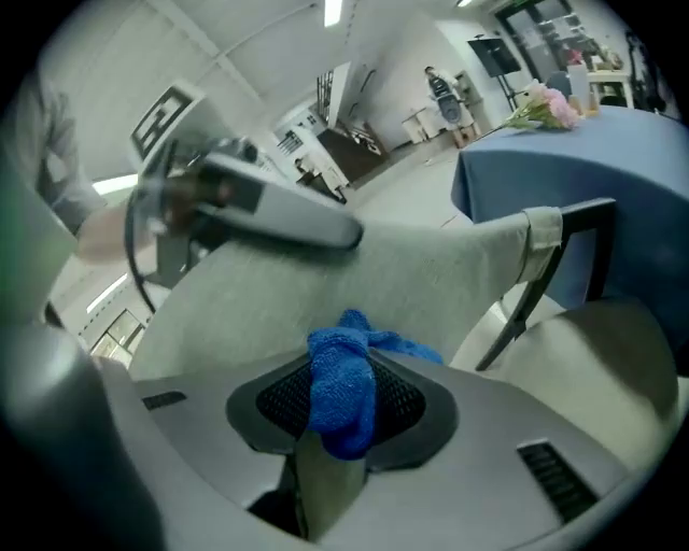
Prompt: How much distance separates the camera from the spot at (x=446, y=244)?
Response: 0.140 meters

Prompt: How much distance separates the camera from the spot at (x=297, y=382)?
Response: 0.077 meters

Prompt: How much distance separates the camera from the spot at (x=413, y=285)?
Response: 0.132 meters

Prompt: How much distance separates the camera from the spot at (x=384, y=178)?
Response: 2.997 meters

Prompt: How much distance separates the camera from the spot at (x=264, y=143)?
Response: 2.501 meters

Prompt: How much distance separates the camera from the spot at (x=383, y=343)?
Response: 0.108 meters

